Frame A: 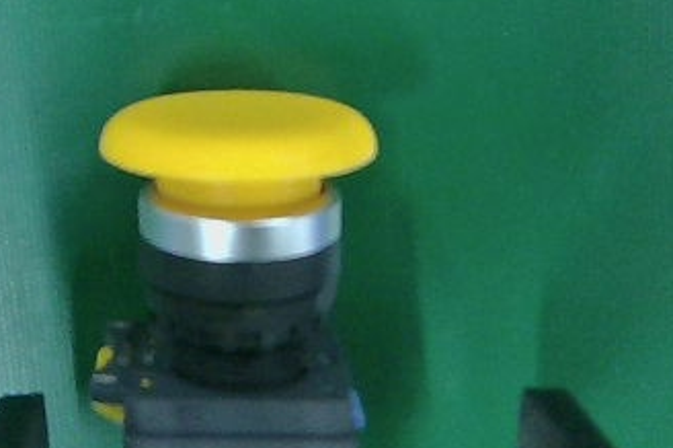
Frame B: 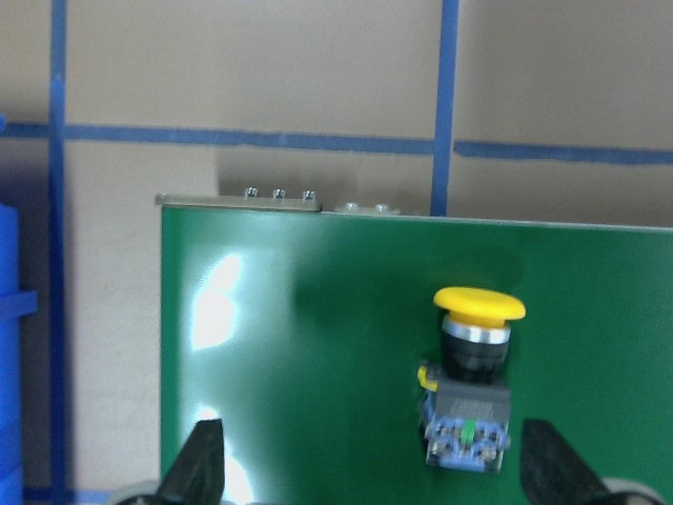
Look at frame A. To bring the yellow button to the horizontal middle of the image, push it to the right.
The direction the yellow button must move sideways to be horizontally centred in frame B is left.
